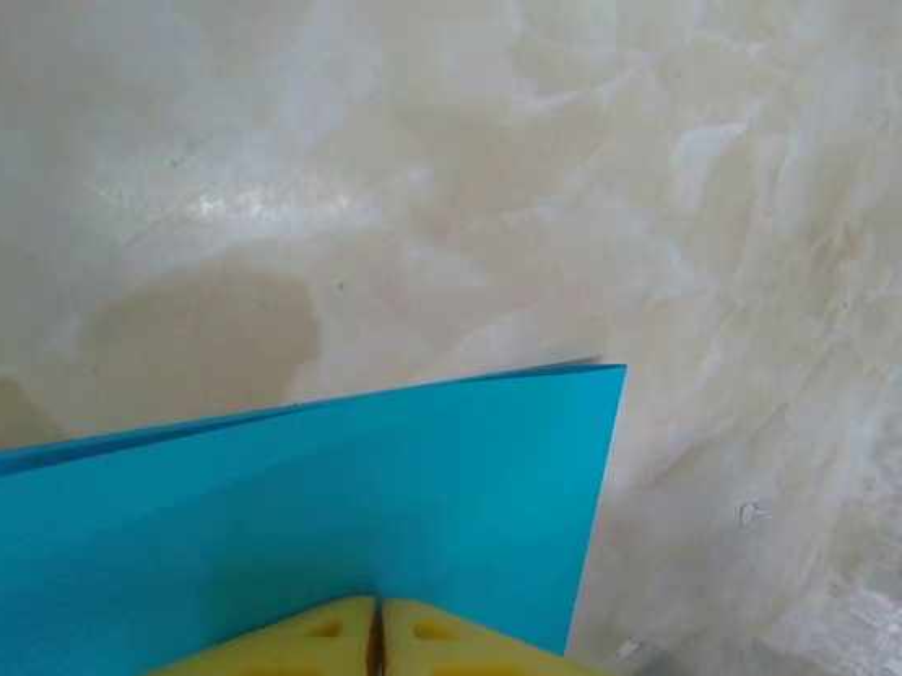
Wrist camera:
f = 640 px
<question>Relative move from jaws to the paper near x=47, y=584?</question>
<answer>Left: 0.033 m, up: 0.027 m, back: 0.020 m</answer>
